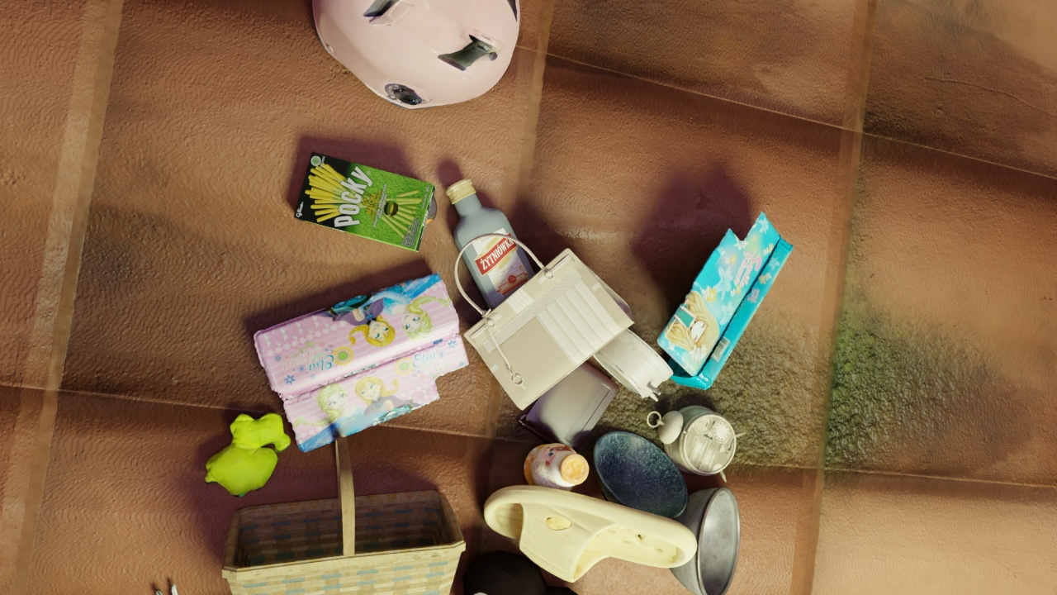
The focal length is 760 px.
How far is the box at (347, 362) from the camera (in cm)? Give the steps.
Opposite edges: (272, 389), (458, 316)
Actual size ~ 23.8 cm
Size in pixels = sqrt((458 - 272)**2 + (389 - 316)**2) = 200 px
Depth = focal length * actual size / size in pixels = 760 * 23.8 / 200 = 90.4 cm
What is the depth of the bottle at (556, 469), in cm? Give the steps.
Opposite edges: (523, 466), (589, 466)
Actual size ~ 8.1 cm
Size in pixels = 589 - 523 = 66 px
Depth = focal length * actual size / size in pixels = 760 * 8.1 / 66 = 93.3 cm
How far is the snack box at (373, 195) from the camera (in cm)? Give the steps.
Opposite edges: (304, 178), (435, 215)
Actual size ~ 16.1 cm
Size in pixels = sqrt((435 - 304)**2 + (215 - 178)**2) = 136 px
Depth = focal length * actual size / size in pixels = 760 * 16.1 / 136 = 90.0 cm
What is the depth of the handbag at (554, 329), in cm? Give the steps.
Opposite edges: (460, 252), (561, 380)
Actual size ~ 19.6 cm
Size in pixels = sqrt((561 - 460)**2 + (380 - 252)**2) = 163 px
Depth = focal length * actual size / size in pixels = 760 * 19.6 / 163 = 91.4 cm
